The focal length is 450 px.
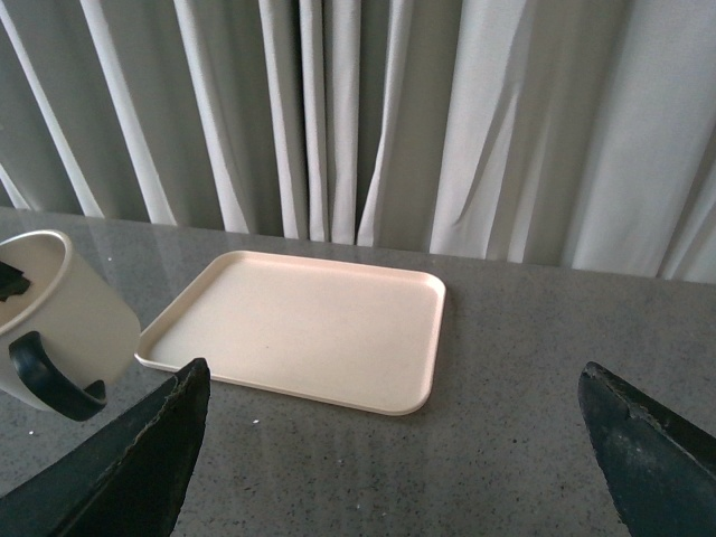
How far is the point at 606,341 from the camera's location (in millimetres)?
469

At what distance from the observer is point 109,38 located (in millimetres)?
550

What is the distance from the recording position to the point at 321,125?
558 mm

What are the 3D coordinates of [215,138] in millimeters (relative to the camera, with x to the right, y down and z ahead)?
(-193, -184, 600)

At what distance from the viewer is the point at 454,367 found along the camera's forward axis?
44.0 cm

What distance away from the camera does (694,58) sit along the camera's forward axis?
1.374ft

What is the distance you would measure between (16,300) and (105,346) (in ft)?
0.226

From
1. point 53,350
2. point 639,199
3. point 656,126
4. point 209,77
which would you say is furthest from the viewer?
point 209,77

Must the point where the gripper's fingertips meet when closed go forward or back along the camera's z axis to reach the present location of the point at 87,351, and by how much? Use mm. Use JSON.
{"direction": "forward", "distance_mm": 161}

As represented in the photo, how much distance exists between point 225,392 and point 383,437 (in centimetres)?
15.4

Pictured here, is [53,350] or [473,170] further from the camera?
[473,170]

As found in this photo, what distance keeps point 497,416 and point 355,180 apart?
0.347m

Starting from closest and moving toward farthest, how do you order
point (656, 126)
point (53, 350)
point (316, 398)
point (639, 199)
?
point (53, 350)
point (316, 398)
point (656, 126)
point (639, 199)

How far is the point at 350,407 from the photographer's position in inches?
15.64

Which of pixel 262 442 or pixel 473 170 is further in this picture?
pixel 473 170

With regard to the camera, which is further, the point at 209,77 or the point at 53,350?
the point at 209,77

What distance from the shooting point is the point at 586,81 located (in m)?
0.485

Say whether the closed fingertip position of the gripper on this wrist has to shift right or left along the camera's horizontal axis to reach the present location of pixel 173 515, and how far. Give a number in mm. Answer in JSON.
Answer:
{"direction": "left", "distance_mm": 43}

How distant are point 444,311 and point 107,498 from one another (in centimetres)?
47.3

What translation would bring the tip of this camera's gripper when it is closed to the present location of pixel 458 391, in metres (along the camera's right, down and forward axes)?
(0.085, 0.087, 0.314)

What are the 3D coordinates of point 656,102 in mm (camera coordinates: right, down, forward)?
(305, -176, 452)

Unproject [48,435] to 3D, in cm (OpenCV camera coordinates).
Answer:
(-26.3, 13.8, 37.5)

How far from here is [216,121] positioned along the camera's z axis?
1.918ft

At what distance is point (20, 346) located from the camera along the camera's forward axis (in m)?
0.225

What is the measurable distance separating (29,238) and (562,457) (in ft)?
1.370

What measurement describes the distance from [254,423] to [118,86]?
0.486 metres

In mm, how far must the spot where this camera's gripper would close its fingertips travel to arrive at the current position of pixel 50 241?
279
